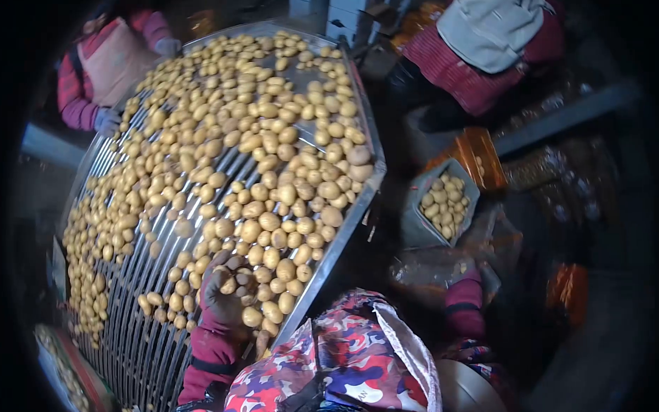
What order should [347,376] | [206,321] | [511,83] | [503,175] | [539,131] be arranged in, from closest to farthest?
[347,376] < [206,321] < [511,83] < [503,175] < [539,131]

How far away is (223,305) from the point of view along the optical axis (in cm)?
34.7

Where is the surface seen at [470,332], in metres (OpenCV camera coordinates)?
(0.278, 0.245, 0.306)

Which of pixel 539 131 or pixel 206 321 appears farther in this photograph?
pixel 539 131

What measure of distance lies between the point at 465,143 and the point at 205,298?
1.02 meters

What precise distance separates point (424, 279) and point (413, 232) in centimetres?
28.1

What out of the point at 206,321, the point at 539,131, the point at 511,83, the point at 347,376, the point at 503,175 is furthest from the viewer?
the point at 539,131

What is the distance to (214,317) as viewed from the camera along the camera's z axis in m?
0.33

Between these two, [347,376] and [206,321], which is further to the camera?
[206,321]

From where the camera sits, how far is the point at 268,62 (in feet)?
1.94

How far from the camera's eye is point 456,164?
70.3 cm

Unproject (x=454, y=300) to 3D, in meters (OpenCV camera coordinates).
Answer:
(0.311, 0.230, 0.439)

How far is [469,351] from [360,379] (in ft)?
0.63

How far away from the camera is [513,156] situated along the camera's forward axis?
124.6cm

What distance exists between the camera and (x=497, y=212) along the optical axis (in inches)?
28.51

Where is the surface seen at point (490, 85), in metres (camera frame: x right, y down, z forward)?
(0.621, -0.507, 0.584)

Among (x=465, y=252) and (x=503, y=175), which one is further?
(x=465, y=252)

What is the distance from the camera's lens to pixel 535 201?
1093 mm

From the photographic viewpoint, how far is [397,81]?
0.95 m

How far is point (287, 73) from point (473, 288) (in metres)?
0.82

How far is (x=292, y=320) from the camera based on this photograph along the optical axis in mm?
398

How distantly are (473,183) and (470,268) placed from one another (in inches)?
13.75

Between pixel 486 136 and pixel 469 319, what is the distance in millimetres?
887
